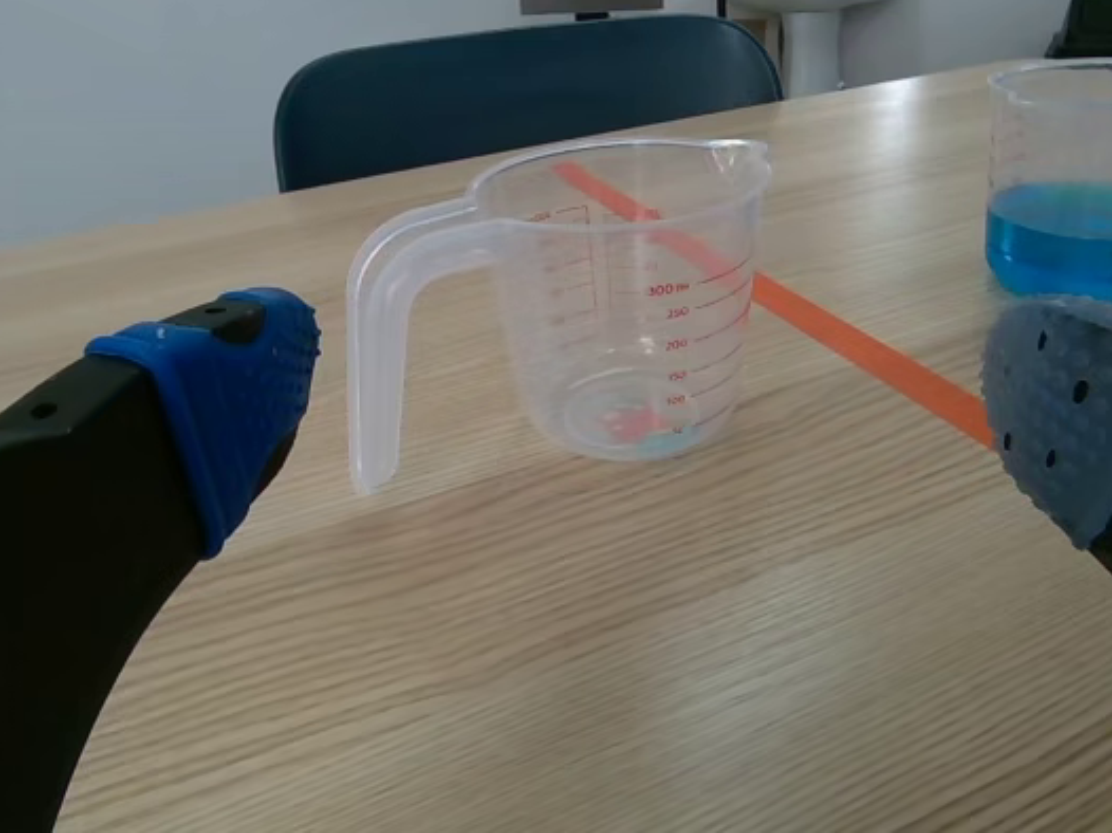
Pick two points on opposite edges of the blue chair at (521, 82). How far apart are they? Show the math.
Actual size ≈ 42.9 cm
Edges: (274, 129), (756, 39)
Apparent size = √((756 - 274)² + (129 - 39)²) = 490 px
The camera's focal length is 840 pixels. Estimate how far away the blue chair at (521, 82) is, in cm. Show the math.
Distance from the camera = focal length × actual size / apparent size = 840 × 42.9 / 490 = 73.5 cm
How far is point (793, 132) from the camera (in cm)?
63.2
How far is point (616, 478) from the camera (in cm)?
26.3
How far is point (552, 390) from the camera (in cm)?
26.4
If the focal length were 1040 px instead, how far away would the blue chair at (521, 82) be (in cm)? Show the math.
Distance from the camera = focal length × actual size / apparent size = 1040 × 42.9 / 490 = 91.1 cm
